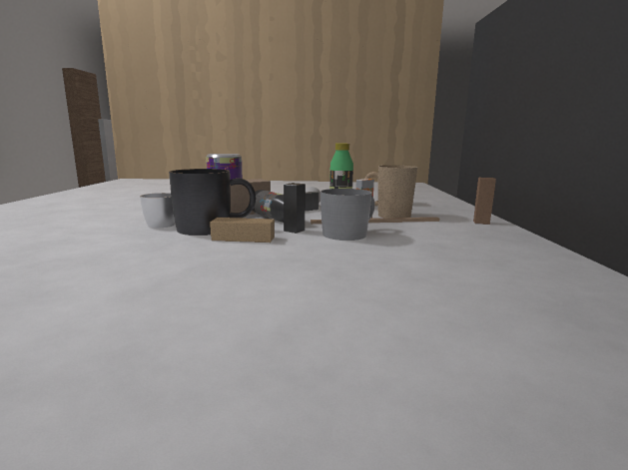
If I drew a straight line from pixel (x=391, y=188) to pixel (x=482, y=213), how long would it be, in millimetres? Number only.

165

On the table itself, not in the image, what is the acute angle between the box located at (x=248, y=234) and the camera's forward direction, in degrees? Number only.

86

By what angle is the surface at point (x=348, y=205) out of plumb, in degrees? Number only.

3

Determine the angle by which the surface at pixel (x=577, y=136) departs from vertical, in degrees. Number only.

0

